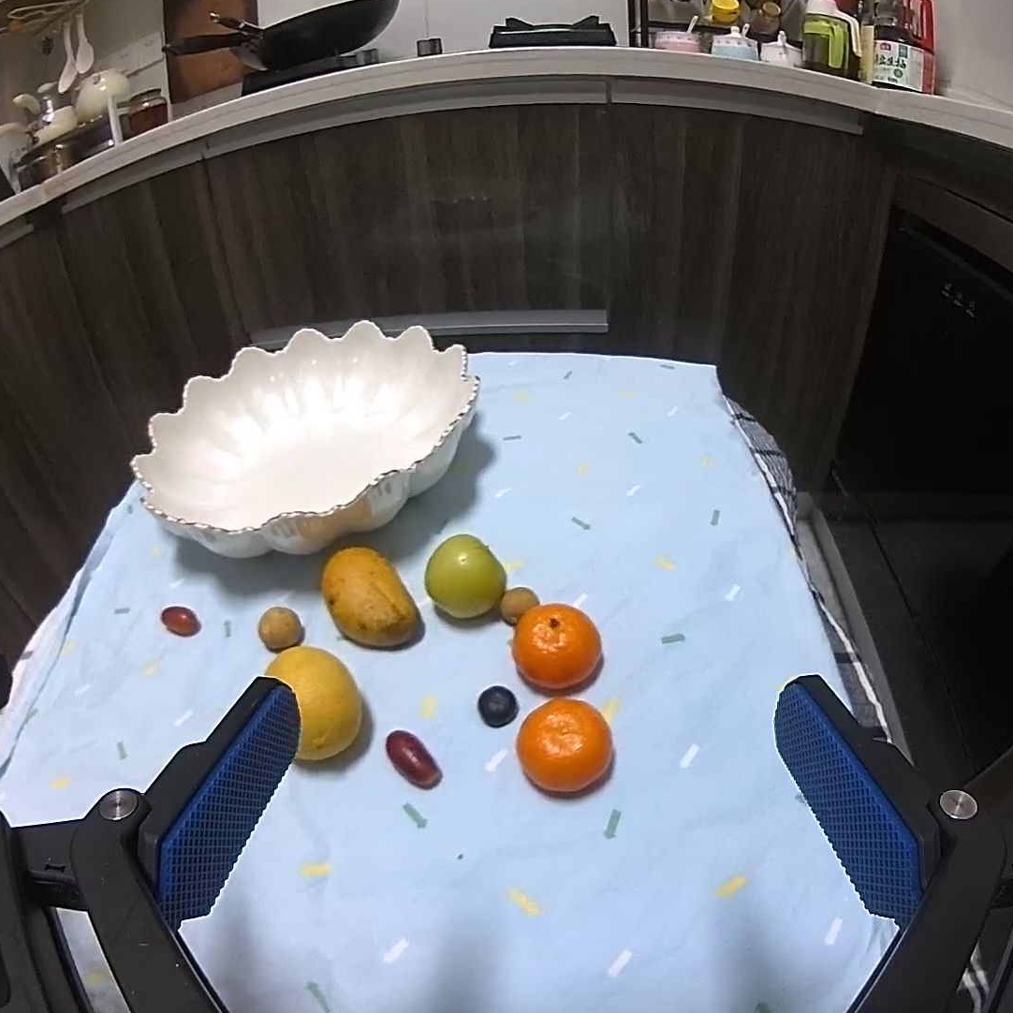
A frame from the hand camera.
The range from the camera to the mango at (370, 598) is 32.0 centimeters.
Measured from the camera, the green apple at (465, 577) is 32.0 centimeters away.
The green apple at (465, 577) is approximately 4.6 centimeters in width.
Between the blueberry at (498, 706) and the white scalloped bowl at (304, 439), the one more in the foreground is the blueberry.
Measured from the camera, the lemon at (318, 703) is 24.8 centimeters away.
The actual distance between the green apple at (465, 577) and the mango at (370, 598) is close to 5.8 centimeters.
